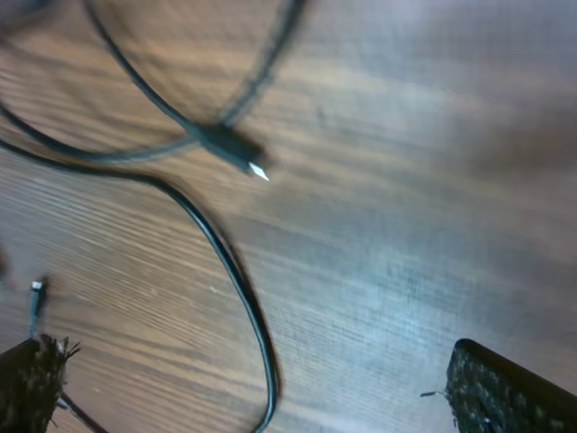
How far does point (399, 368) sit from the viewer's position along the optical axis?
0.580 feet

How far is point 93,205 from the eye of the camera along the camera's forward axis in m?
0.216

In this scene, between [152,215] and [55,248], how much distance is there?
9.3cm

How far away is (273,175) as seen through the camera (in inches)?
6.58

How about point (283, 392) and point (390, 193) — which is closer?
point (390, 193)

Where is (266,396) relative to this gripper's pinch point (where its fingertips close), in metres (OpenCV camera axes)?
(-0.006, 0.065, 0.121)

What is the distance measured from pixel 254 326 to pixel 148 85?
0.417 feet

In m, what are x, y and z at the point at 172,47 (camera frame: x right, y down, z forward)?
(-0.050, -0.073, 0.164)

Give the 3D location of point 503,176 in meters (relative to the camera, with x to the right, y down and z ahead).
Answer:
(0.072, -0.014, 0.136)

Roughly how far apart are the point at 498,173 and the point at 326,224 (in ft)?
0.213

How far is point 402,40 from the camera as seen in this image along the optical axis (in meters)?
0.133

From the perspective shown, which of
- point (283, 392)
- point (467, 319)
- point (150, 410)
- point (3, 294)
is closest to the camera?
point (467, 319)

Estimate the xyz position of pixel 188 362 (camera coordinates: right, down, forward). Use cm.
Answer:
(-6.1, 8.8, 23.1)

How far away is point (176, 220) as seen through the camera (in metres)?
0.196

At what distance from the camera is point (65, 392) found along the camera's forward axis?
0.999 feet

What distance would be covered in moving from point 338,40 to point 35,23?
157 millimetres

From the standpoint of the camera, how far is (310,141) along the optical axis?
0.512ft

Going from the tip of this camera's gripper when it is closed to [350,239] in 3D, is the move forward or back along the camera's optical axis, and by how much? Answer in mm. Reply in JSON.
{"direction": "forward", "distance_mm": 70}

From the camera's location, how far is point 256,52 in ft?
0.497

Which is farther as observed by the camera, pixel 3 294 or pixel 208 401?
pixel 3 294

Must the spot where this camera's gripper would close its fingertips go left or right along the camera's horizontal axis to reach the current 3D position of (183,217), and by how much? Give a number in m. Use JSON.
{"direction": "left", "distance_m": 0.046}

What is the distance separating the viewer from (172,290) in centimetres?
21.5

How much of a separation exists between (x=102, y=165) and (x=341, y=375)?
0.537 ft

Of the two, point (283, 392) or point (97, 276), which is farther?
point (97, 276)

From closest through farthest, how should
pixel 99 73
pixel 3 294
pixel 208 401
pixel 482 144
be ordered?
pixel 482 144 < pixel 99 73 < pixel 208 401 < pixel 3 294

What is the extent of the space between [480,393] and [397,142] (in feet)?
0.286

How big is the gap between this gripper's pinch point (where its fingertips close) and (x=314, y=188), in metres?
0.084
